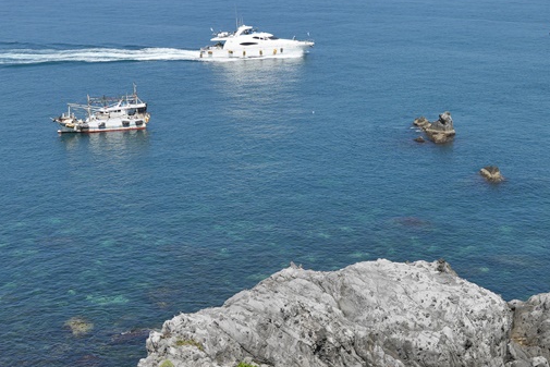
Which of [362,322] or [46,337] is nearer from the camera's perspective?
[362,322]

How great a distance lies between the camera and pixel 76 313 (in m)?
64.8

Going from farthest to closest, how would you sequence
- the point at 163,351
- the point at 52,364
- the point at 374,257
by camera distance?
the point at 374,257 → the point at 52,364 → the point at 163,351

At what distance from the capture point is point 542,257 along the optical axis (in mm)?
69272

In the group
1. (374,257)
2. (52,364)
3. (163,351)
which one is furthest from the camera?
(374,257)

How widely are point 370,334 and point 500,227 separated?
31.9 meters

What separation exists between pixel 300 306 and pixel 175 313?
18.0 meters

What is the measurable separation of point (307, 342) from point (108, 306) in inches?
918

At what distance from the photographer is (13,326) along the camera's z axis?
6353cm

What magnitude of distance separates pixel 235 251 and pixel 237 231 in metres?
4.52

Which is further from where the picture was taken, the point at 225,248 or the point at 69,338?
the point at 225,248

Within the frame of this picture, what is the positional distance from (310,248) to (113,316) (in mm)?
16747

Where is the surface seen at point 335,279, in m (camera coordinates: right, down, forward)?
(3.40, 5.33, 51.17)

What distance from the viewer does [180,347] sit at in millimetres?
44372

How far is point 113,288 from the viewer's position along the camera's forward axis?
68.3 meters

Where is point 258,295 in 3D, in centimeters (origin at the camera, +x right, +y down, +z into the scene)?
(-83, 591, 4881)

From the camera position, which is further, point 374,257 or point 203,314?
point 374,257

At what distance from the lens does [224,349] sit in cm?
4515

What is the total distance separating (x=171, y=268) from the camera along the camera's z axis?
70910 millimetres

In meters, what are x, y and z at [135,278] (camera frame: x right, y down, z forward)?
(-10.29, 7.05, 69.60)

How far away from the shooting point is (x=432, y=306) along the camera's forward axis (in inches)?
1944

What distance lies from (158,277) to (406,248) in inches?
750

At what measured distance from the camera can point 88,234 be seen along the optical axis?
260ft
